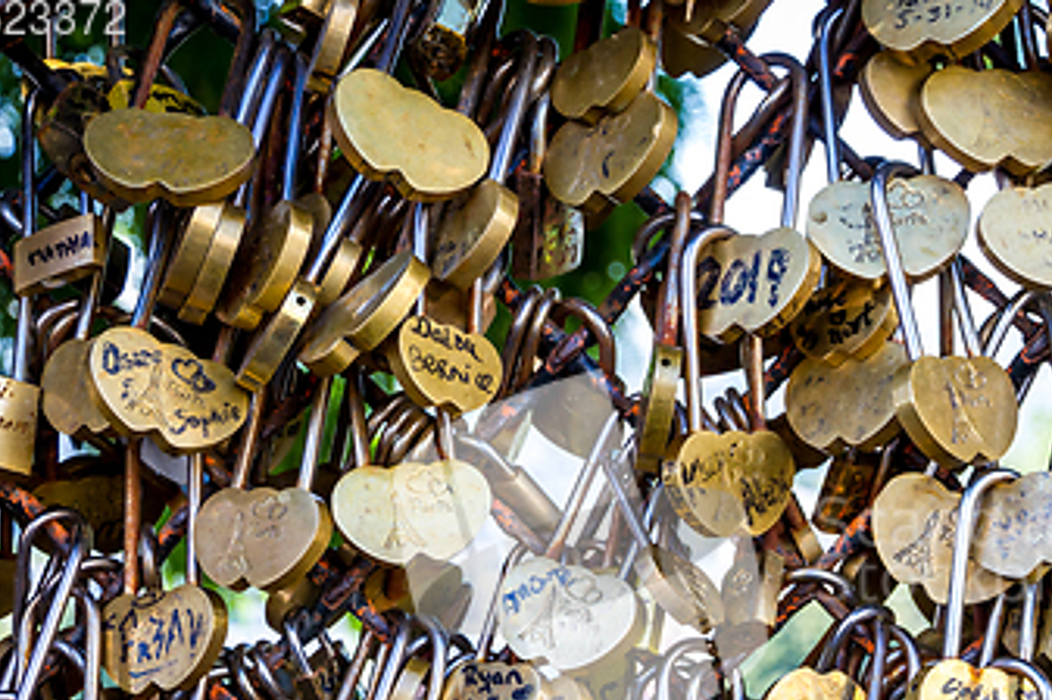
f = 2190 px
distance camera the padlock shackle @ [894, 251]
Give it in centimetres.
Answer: around 68.9 centimetres
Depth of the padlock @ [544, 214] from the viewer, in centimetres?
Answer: around 75.7 centimetres
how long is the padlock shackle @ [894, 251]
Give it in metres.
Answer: around 0.063 metres
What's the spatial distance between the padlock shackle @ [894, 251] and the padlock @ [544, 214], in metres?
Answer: around 0.136 metres
